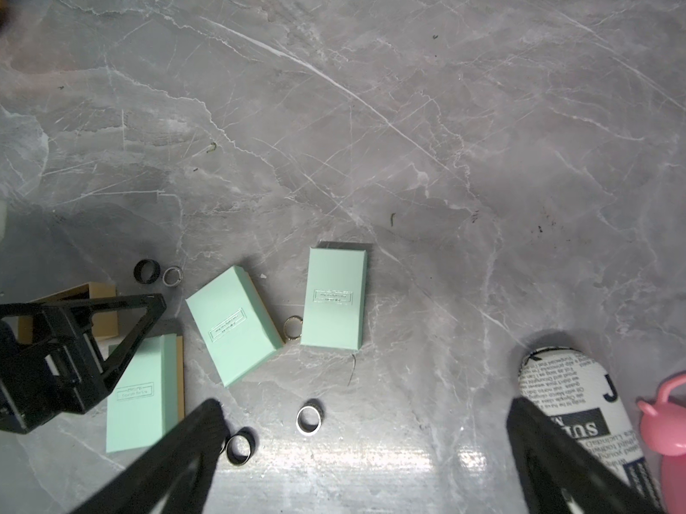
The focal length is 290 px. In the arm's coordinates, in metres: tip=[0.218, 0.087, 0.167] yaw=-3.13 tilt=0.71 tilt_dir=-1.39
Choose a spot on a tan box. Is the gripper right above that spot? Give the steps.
Tan box: pixel (94, 288)
Going straight down, the gripper lands at: (385, 360)
Gap right in the picture ≈ -0.275 m
Gap up in the picture ≈ 0.056 m
Picture right, in the arm's axes = (cos(yaw), sin(yaw)) = (cos(-3.13), sin(-3.13)) = (-1.000, -0.012)
Picture up, in the arm's axes = (-sin(yaw), cos(yaw)) = (0.012, -1.000)
Move = gap right × picture right + gap up × picture up = -0.275 × (-1.000, -0.012) + 0.056 × (0.012, -1.000) = (0.276, -0.053) m
Goal = tip + move = (0.218, 0.087) + (0.276, -0.053) = (0.494, 0.034) m
Distance to move = √(0.276² + (-0.053)²) = 0.281 m
Lined up (within 0.02 m)? 0.281 ≥ 0.02, so no
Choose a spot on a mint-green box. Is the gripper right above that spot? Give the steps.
Mint-green box: pixel (335, 290)
Going straight down, the gripper lands at: (385, 360)
Gap right in the picture ≈ -0.041 m
Gap up in the picture ≈ 0.054 m
Picture right, in the arm's axes = (cos(yaw), sin(yaw)) = (cos(-3.13), sin(-3.13)) = (-1.000, -0.012)
Picture up, in the arm's axes = (-sin(yaw), cos(yaw)) = (0.012, -1.000)
Move = gap right × picture right + gap up × picture up = -0.041 × (-1.000, -0.012) + 0.054 × (0.012, -1.000) = (0.042, -0.054) m
Goal = tip + move = (0.218, 0.087) + (0.042, -0.054) = (0.260, 0.033) m
Distance to move = √(0.042² + (-0.054)²) = 0.068 m
Lined up (within 0.02 m)? 0.068 ≥ 0.02, so no
